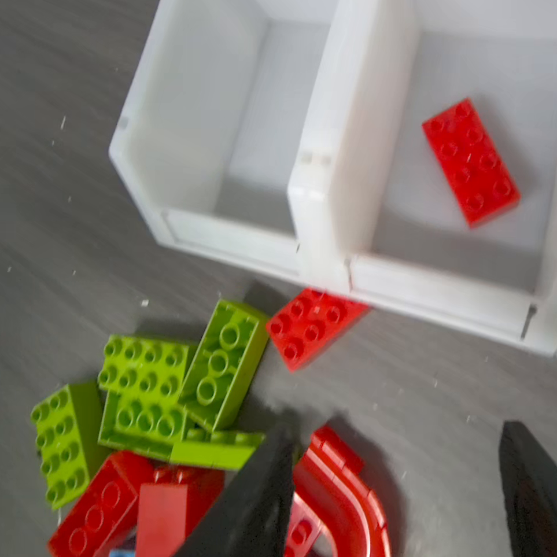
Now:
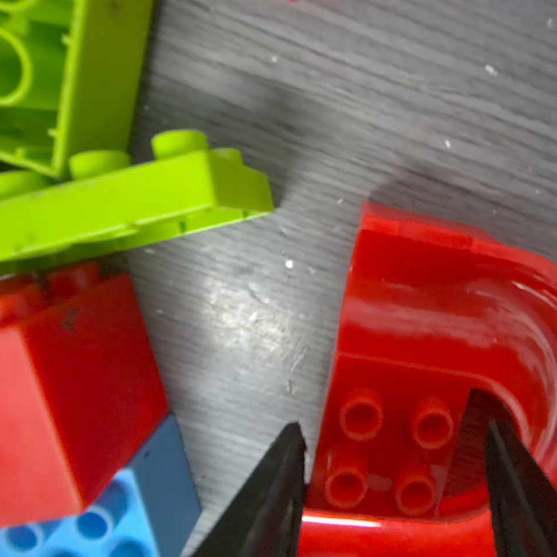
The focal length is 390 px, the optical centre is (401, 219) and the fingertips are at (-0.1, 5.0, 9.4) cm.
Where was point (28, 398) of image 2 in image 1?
[181, 515]
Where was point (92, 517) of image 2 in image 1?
out of view
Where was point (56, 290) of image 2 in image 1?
[200, 473]
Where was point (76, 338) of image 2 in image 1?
[200, 494]
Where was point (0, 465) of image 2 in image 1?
[164, 541]
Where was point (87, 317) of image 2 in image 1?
[205, 486]
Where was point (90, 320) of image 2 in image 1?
[206, 488]
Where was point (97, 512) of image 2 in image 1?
out of view
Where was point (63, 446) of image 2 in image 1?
[185, 539]
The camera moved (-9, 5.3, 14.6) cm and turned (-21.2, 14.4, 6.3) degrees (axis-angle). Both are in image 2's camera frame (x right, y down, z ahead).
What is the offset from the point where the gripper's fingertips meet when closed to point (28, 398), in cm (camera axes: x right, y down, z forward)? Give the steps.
Match in image 1: (181, 515)
Lens distortion: small, but non-square pixels can throw off triangulation
Estimated depth ≈ 7.5 cm
Right of the camera ≈ -7.2 cm
Down from the camera ≈ 3.2 cm
Offset = (right, down, depth) - fingertips = (-7.2, 3.2, 7.5) - (-0.1, 5.0, 9.4) = (-7.1, -1.8, -1.9) cm
If I closed now, would that point be between the fingertips? no
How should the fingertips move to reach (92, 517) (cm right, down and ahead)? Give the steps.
Match in image 1: out of view, so can't triangulate
Estimated depth ≈ 9.1 cm
Right of the camera ≈ -7.2 cm
Down from the camera ≈ 6.5 cm
Offset = (right, down, depth) - fingertips = (-7.2, 6.5, 9.1) - (-0.1, 5.0, 9.4) = (-7.1, 1.5, -0.3) cm
If I closed now, would that point be between the fingertips? no
